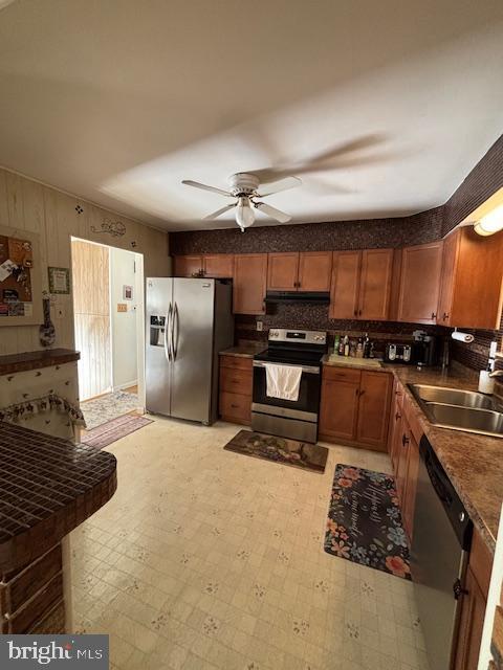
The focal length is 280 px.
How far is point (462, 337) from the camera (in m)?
2.145
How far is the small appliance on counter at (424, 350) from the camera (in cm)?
287.2
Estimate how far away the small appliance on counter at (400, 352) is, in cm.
302.0
